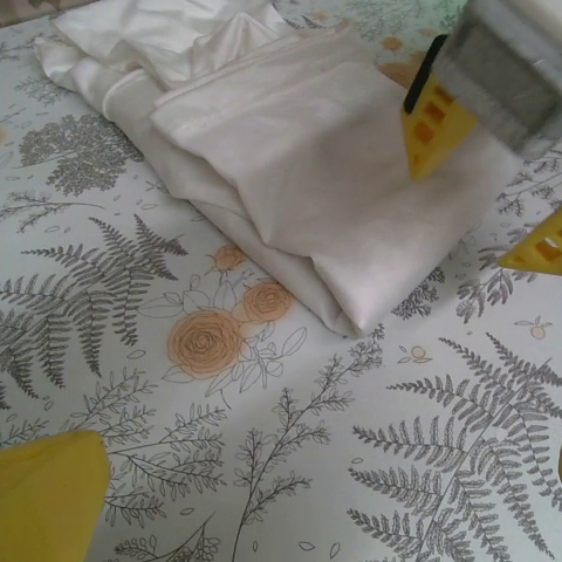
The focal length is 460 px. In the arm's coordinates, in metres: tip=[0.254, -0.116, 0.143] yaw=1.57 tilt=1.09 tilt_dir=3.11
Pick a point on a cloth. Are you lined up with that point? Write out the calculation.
Cloth: at (265, 122)
Where the gripper would land if lowered vertically: (320, 535)
Gap right in the picture ≈ -0.035 m
Gap up in the picture ≈ 0.227 m
Picture right, in the arm's axes = (cos(yaw), sin(yaw)) = (cos(1.57), sin(1.57)) = (0.001, 1.000)
Picture up, in the arm's axes = (-sin(yaw), cos(yaw)) = (-1.000, 0.001)
Move = gap right × picture right + gap up × picture up = -0.035 × (0.001, 1.000) + 0.227 × (-1.000, 0.001) = (-0.227, -0.035) m
Target = tip + move = (0.254, -0.116) + (-0.227, -0.035) = (0.027, -0.151) m
Distance to move = √((-0.227)² + (-0.035)²) = 0.230 m
Lined up (within 0.02 m)? 0.230 ≥ 0.02, so no
